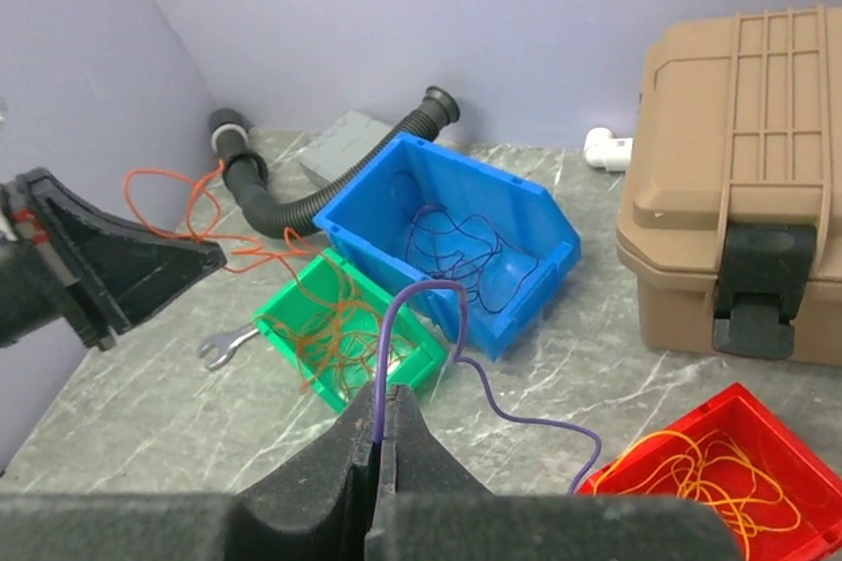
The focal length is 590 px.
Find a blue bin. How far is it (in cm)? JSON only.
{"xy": [433, 215], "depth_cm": 73.7}
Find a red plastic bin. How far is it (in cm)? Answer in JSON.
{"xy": [731, 417], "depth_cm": 46.7}
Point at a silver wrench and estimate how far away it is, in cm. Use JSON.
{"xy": [223, 342], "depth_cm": 73.5}
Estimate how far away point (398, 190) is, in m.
0.700
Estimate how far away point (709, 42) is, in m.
0.456
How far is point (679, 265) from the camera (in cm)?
39.8
